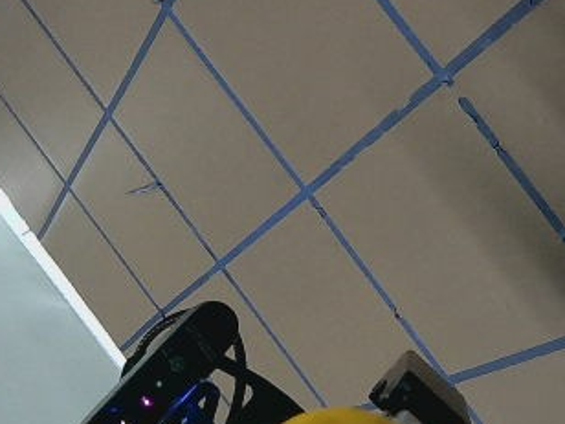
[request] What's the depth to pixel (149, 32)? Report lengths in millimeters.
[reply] 924 millimeters
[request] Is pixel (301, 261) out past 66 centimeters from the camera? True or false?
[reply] true
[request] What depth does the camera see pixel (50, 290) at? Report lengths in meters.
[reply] 2.599 meters
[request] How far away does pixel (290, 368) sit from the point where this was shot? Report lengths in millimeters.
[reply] 1078 millimeters
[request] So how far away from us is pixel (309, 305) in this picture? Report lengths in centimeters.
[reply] 97.6 centimeters
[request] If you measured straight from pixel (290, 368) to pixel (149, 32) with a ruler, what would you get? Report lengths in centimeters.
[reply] 44.9 centimeters
